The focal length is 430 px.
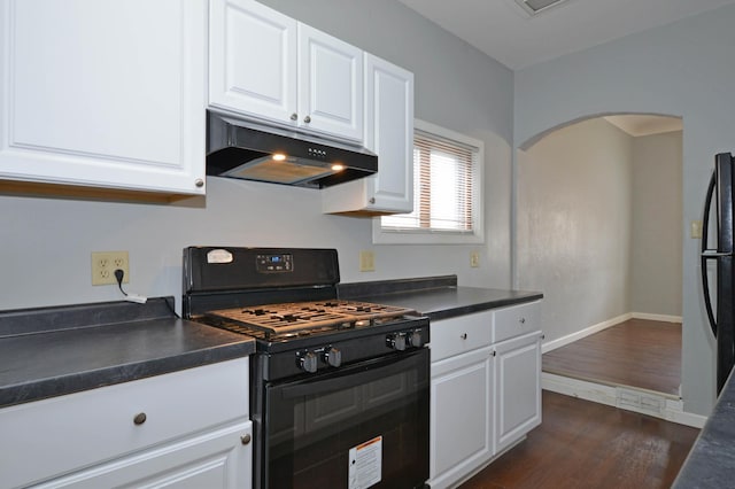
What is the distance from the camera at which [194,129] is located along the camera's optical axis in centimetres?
143

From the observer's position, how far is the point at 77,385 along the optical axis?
0.94 metres

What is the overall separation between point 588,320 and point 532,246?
6.14 feet

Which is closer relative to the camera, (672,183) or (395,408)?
(395,408)

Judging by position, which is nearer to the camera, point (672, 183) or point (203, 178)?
point (203, 178)

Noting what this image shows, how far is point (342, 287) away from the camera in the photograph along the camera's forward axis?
2.28 metres

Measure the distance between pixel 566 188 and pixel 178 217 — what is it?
13.4 ft

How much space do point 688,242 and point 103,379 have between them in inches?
129

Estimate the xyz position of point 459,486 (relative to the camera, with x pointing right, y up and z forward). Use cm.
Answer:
(45, -119, 213)

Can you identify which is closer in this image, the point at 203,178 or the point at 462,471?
the point at 203,178

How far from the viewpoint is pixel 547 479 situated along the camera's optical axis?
2186mm

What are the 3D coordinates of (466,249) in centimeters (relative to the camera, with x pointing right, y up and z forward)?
(73, -4, 320)

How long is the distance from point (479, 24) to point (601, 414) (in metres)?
2.83

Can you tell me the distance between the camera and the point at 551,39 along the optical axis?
318 centimetres

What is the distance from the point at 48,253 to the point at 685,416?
358 cm

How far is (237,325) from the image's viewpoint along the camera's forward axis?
145 centimetres

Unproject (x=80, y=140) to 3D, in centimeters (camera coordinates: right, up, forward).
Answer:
(-80, 29, 121)

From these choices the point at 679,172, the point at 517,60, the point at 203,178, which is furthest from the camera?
the point at 679,172

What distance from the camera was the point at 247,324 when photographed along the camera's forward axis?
1.41m

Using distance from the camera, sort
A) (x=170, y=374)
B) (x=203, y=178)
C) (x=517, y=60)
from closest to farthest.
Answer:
(x=170, y=374) → (x=203, y=178) → (x=517, y=60)

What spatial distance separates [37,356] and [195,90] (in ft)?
2.96

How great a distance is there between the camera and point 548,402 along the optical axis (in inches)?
129

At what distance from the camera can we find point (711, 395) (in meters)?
2.72
